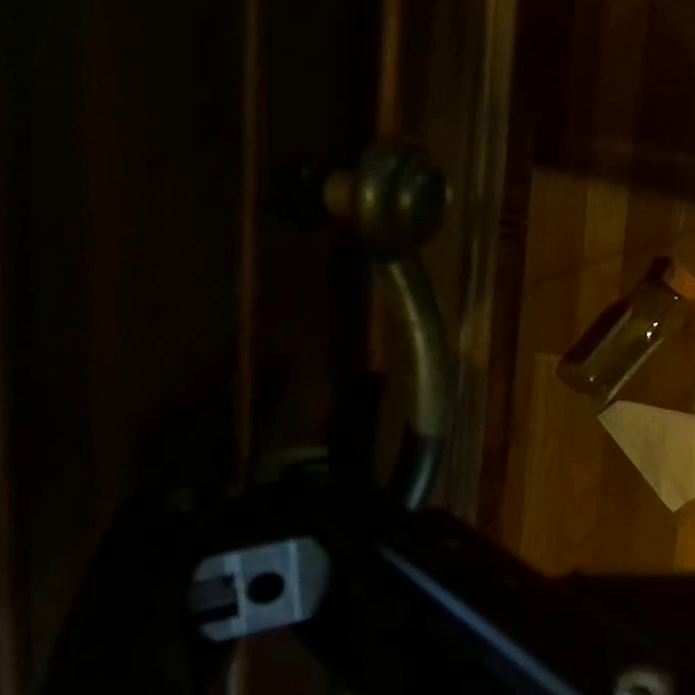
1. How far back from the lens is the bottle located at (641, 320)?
about 90.4 centimeters
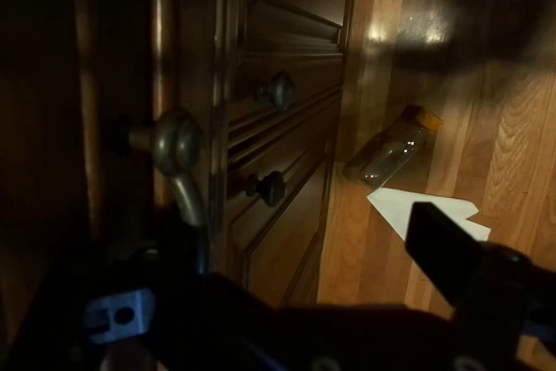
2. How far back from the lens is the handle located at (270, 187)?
about 31.8 centimeters
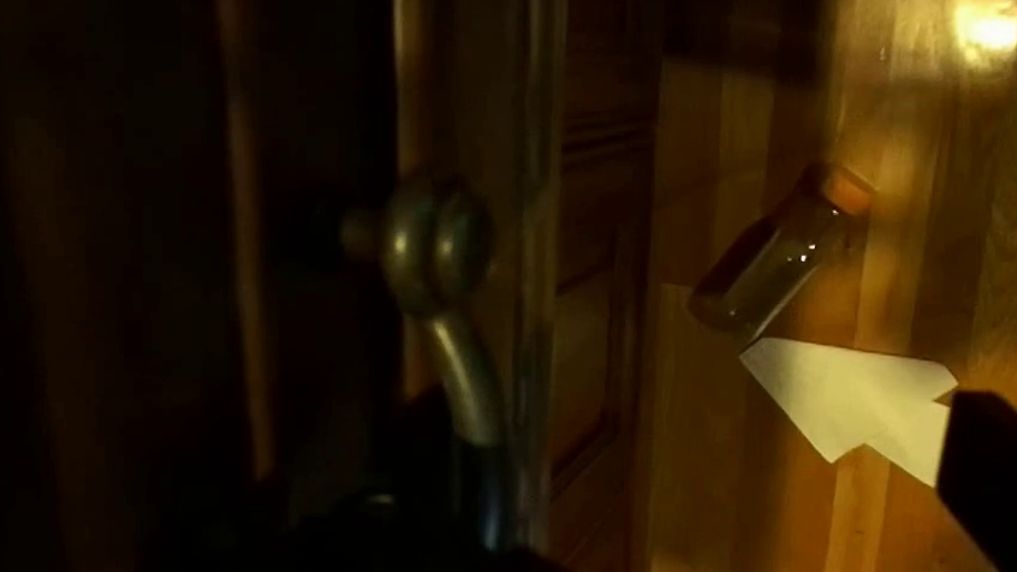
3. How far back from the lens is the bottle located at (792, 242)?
about 87.5 centimeters
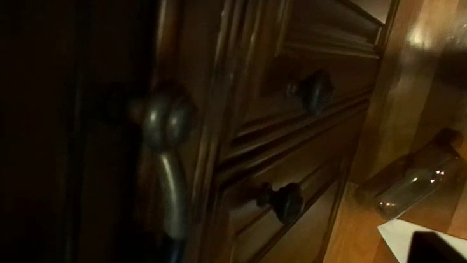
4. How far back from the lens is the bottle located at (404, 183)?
about 84.4 centimeters
